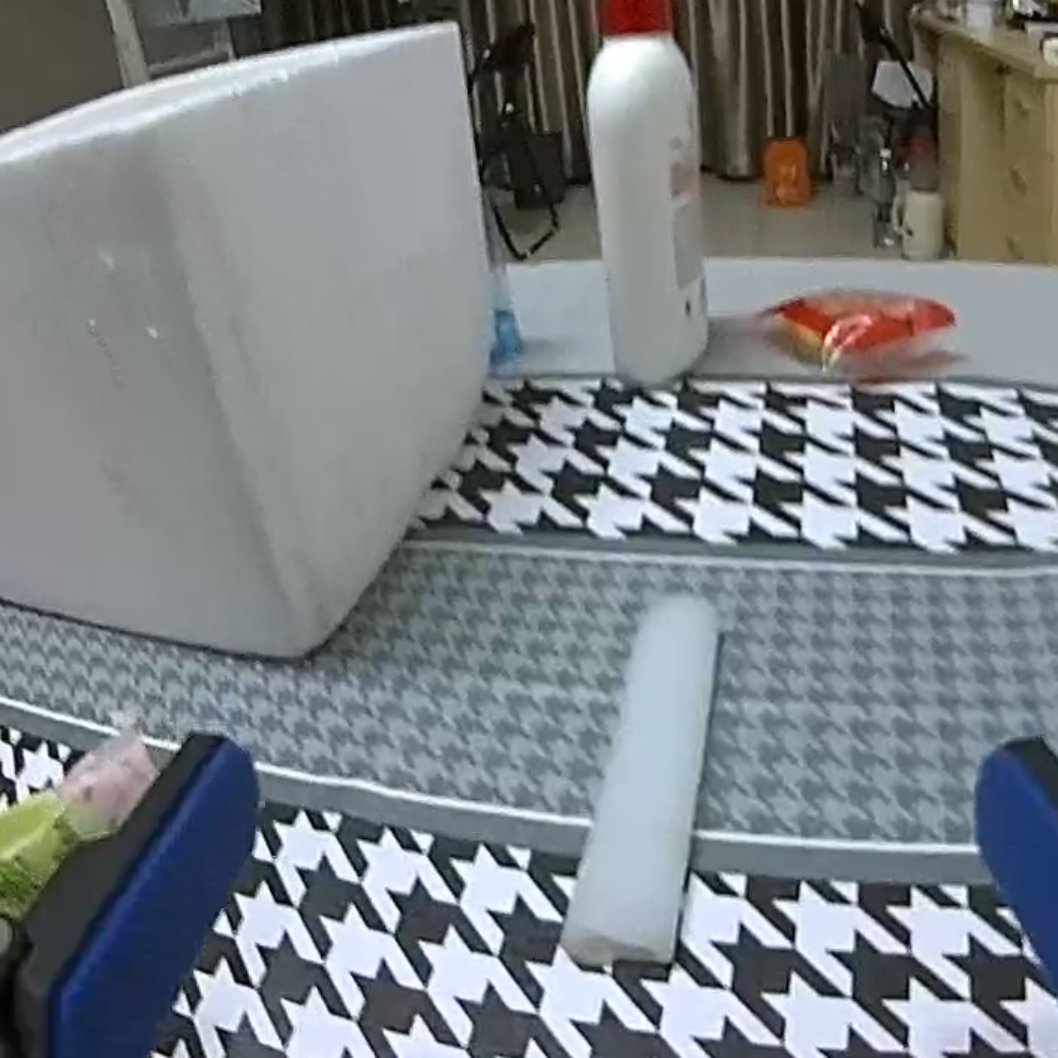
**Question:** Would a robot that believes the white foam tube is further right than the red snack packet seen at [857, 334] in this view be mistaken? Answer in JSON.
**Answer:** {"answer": "yes"}

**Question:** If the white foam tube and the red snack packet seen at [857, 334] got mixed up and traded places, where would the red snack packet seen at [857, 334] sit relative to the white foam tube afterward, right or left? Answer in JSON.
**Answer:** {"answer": "left"}

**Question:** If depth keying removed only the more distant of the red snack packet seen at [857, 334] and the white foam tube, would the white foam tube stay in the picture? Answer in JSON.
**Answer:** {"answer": "yes"}

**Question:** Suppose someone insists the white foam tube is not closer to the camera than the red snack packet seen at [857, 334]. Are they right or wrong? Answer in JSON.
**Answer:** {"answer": "wrong"}

